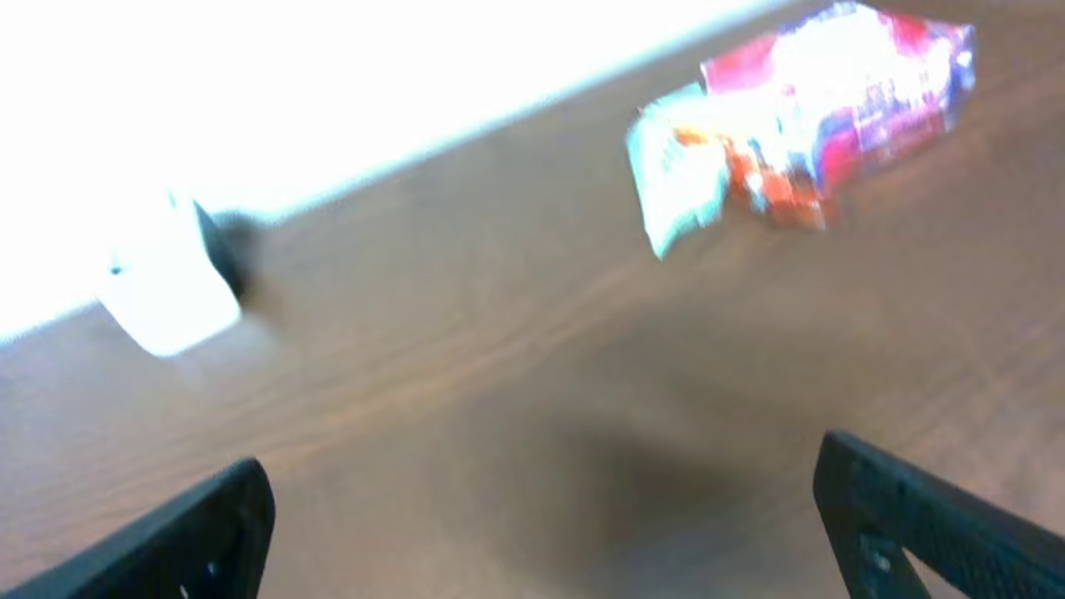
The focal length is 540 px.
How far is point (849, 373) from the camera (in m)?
0.28
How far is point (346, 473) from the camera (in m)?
0.32
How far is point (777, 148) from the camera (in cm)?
34.9
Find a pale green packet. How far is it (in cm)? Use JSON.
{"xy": [678, 172], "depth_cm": 37.6}
